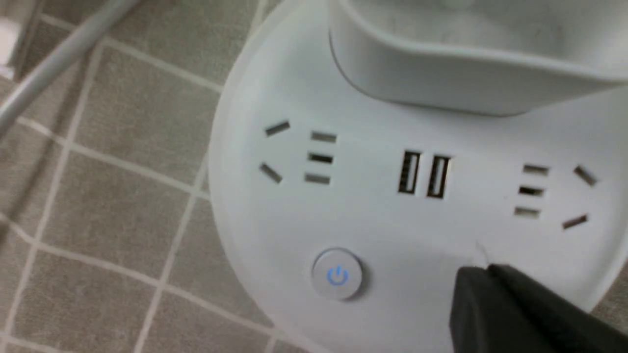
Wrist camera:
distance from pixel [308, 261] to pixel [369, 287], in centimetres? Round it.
2 cm
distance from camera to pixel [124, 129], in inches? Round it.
7 in
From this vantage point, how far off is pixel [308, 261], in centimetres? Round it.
14 cm
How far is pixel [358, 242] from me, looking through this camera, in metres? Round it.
0.14 m
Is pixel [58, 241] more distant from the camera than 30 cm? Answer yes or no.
no
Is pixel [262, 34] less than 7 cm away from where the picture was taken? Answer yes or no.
no
